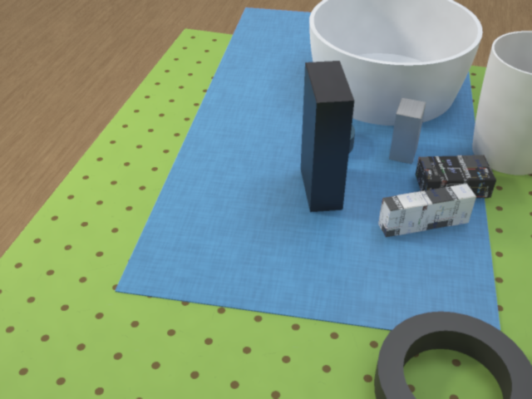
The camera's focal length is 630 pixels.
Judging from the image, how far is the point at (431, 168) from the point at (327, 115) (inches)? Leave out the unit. 5.8
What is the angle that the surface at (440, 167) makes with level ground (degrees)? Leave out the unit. 0
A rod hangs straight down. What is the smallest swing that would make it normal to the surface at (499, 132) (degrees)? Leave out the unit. 86
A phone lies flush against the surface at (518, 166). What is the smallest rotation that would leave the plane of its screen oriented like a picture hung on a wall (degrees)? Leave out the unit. 7
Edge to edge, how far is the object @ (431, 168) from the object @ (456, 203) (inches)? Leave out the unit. 0.6
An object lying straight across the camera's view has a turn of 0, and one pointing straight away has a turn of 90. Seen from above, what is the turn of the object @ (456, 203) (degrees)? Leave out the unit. 13
